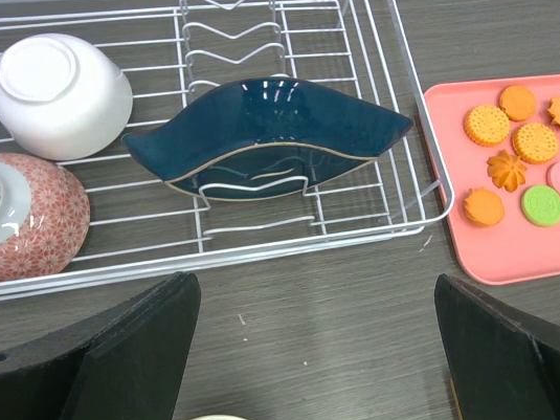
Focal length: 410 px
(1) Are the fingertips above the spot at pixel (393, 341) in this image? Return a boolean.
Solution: true
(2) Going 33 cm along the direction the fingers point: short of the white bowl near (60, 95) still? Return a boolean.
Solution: false
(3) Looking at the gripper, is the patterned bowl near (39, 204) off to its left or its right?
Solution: left
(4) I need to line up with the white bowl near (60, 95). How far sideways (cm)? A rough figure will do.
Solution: left 20 cm
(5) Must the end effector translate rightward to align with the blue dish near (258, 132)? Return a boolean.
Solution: false
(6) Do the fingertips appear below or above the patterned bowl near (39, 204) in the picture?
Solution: below
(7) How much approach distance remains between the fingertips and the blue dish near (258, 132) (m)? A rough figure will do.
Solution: approximately 0.14 m
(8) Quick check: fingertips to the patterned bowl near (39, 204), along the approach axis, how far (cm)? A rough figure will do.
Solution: approximately 13 cm
